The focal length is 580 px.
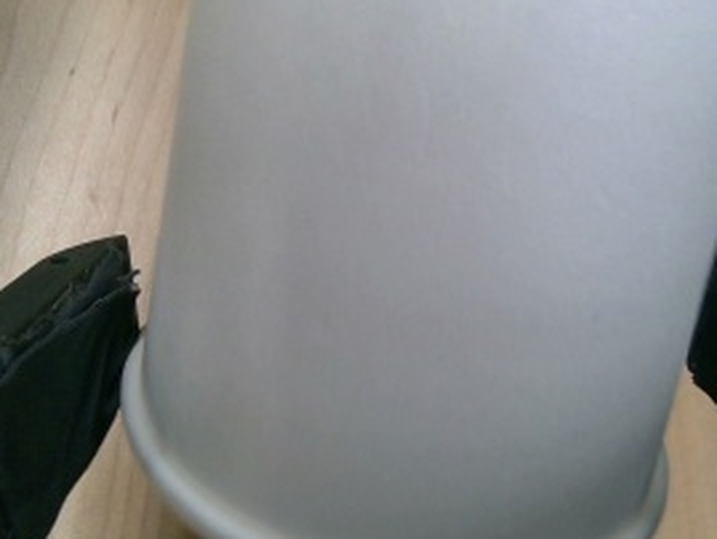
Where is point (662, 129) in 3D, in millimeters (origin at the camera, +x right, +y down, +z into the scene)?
(25, -12, 47)

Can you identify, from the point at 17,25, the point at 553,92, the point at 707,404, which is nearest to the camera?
the point at 553,92

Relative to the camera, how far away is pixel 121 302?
0.265ft

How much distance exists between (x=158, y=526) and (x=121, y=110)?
0.11 metres

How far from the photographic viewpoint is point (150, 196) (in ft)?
0.52

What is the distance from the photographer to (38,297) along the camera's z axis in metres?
0.07

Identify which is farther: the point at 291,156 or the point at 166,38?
the point at 166,38

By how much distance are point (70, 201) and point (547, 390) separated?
0.458 feet

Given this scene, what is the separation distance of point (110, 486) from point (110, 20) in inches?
5.10

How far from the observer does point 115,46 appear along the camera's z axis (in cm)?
16.6

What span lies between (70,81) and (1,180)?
0.112ft

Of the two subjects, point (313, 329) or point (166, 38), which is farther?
point (166, 38)

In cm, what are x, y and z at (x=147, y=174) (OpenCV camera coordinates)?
(-5.8, -2.6, 15.8)

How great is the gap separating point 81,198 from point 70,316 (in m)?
0.10

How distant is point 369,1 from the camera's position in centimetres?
4.3

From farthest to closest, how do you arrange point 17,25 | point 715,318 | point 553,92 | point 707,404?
point 707,404, point 17,25, point 715,318, point 553,92

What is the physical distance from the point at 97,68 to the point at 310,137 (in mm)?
145

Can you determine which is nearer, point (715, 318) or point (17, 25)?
point (715, 318)

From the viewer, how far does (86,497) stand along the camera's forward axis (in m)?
0.13

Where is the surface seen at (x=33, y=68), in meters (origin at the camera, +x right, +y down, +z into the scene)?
(-0.091, -0.056, 0.158)

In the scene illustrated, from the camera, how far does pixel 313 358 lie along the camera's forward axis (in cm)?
4.9

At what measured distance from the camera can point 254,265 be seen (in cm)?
5.0

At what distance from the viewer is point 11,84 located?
0.15 m
